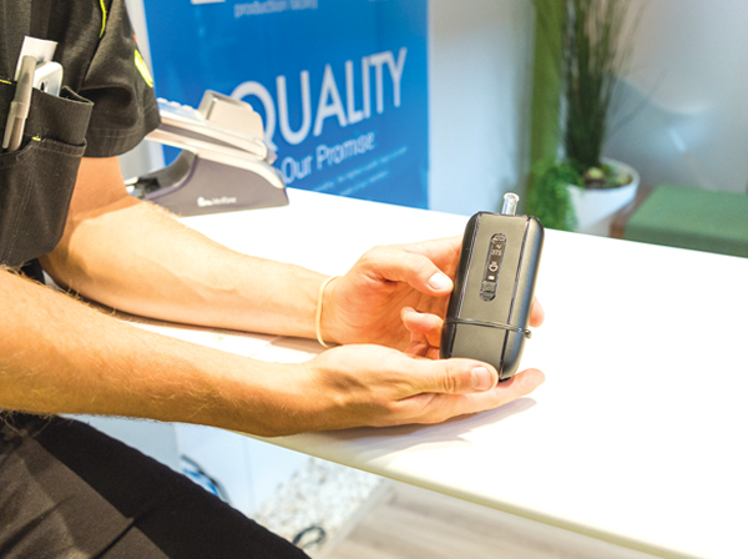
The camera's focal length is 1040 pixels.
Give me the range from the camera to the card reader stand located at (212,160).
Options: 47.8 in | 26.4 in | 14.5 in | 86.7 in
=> 47.8 in
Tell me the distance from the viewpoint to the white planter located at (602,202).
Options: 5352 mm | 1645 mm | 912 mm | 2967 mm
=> 2967 mm
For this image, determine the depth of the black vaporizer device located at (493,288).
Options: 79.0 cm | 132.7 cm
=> 79.0 cm
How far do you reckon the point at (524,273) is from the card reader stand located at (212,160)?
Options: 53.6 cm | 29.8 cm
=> 53.6 cm
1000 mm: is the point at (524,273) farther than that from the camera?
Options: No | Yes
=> No
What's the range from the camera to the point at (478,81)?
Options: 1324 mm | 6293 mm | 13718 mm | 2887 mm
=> 2887 mm
